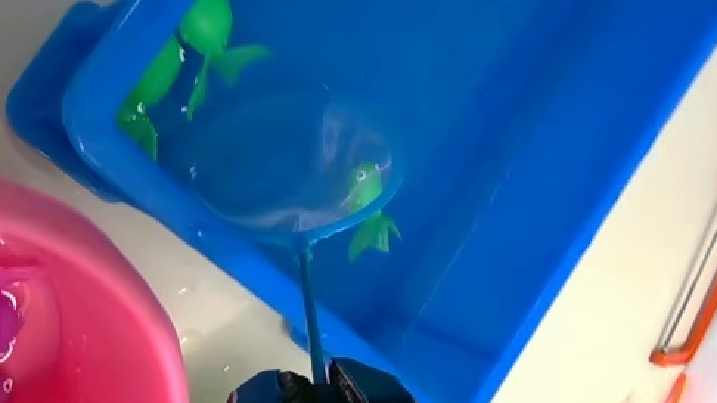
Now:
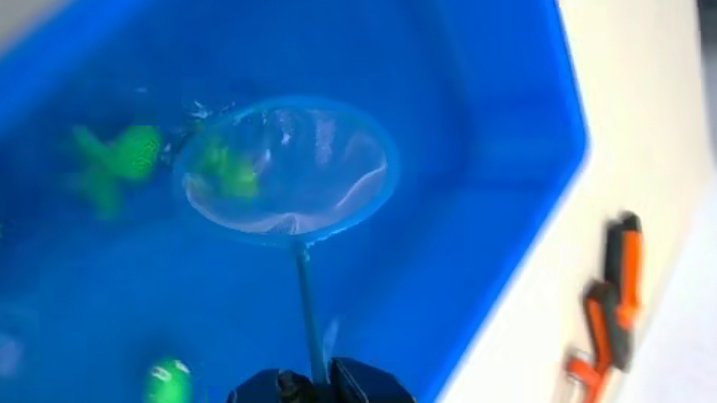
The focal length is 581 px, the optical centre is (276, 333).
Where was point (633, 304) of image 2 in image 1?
out of view
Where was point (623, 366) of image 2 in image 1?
out of view
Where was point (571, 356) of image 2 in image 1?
out of view
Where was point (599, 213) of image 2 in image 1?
out of view
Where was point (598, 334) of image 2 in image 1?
out of view
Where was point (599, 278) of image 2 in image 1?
out of view
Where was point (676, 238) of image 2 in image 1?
out of view
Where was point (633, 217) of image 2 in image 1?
out of view
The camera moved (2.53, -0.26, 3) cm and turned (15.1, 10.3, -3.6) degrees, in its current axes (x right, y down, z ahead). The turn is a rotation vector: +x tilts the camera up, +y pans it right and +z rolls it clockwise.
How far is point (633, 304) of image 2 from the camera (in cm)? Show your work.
Same point in image 1: out of view, so can't triangulate
Depth by eye ≈ 49.3 cm
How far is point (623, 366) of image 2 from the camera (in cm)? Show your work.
Same point in image 1: out of view, so can't triangulate
Depth by eye ≈ 50.6 cm
